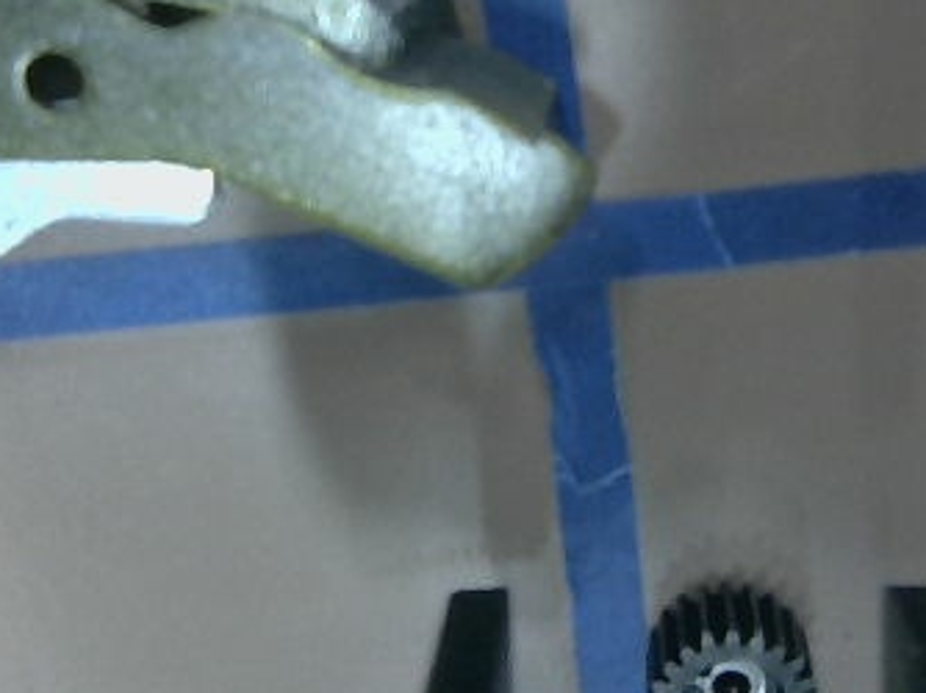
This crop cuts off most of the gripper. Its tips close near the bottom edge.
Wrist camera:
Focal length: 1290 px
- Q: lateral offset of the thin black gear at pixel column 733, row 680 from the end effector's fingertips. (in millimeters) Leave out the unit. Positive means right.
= 6
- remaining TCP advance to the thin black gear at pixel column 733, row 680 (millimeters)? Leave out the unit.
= 8
